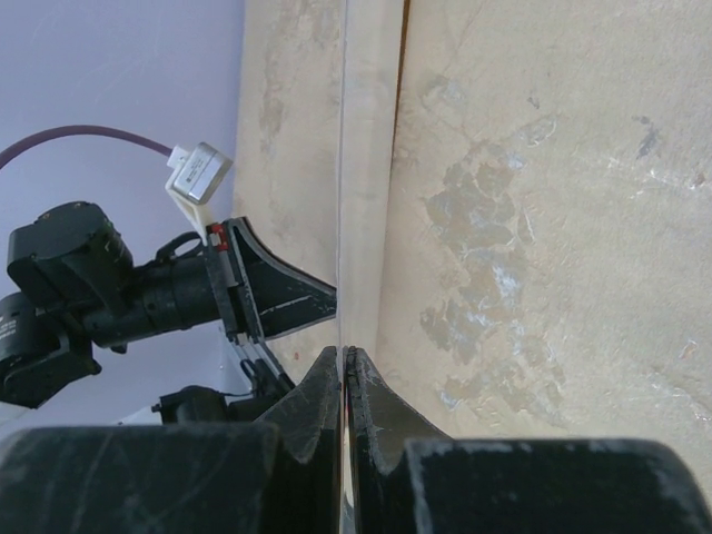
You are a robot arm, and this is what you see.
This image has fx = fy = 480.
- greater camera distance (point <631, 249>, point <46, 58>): Point <46, 58>
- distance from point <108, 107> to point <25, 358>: 445 millimetres
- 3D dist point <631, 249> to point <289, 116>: 435 millimetres
